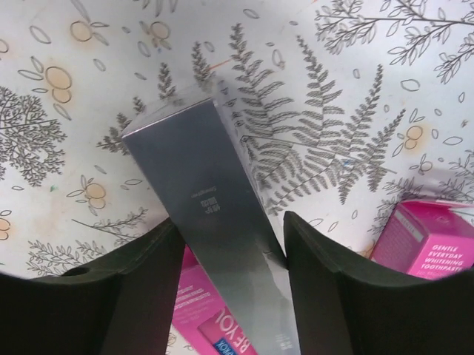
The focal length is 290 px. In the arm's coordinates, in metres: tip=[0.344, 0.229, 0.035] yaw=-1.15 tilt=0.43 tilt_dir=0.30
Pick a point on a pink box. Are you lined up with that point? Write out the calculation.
Pink box: at (425, 242)
Where the gripper would land: (234, 218)
Gap right in the picture ≈ 0.100 m
Gap up in the picture ≈ -0.012 m
Picture right, in the arm's axes = (cos(yaw), sin(yaw)) = (cos(-1.15), sin(-1.15)) = (0.408, -0.913)
Picture up, in the arm's axes = (-sin(yaw), cos(yaw)) = (0.913, 0.408)
Move = gap right × picture right + gap up × picture up = 0.100 × (0.408, -0.913) + (-0.012) × (0.913, 0.408) = (0.030, -0.096) m
Target = tip + move = (0.344, 0.229) + (0.030, -0.096) = (0.374, 0.133) m
Length of the move = √(0.030² + (-0.096)²) = 0.101 m
Lined up (within 0.02 m)? 0.101 ≥ 0.02, so no
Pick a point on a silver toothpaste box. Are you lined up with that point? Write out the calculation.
Silver toothpaste box: at (180, 144)
Where the gripper would land: (234, 218)
Gap right in the picture ≈ -0.020 m
Gap up in the picture ≈ 0.049 m
Picture right, in the arm's axes = (cos(yaw), sin(yaw)) = (cos(-1.15), sin(-1.15)) = (0.408, -0.913)
Picture up, in the arm's axes = (-sin(yaw), cos(yaw)) = (0.913, 0.408)
Move = gap right × picture right + gap up × picture up = -0.020 × (0.408, -0.913) + 0.049 × (0.913, 0.408) = (0.037, 0.038) m
Target = tip + move = (0.344, 0.229) + (0.037, 0.038) = (0.381, 0.267) m
Length of the move = √(0.037² + 0.038²) = 0.053 m
Lined up (within 0.02 m)? 0.053 ≥ 0.02, so no
